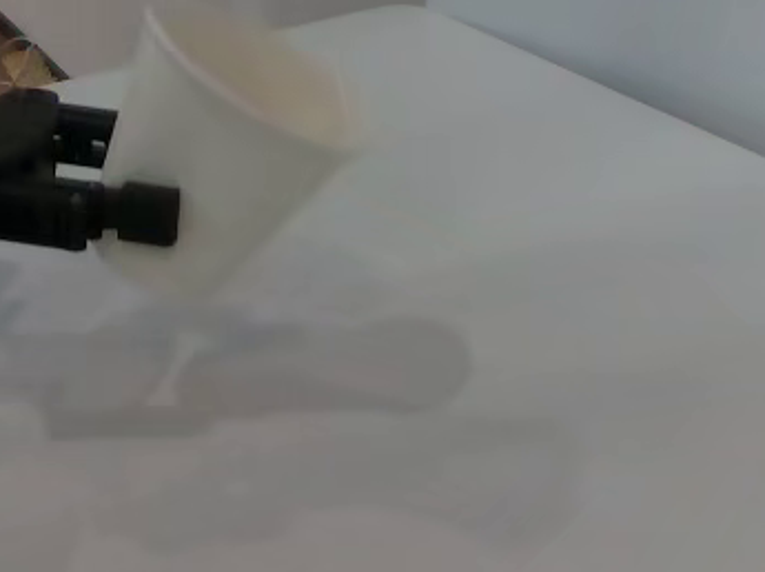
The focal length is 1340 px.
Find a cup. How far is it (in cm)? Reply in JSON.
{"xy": [233, 118], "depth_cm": 39.4}
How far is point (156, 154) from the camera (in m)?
0.410
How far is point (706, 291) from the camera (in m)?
0.524
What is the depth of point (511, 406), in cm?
46.7
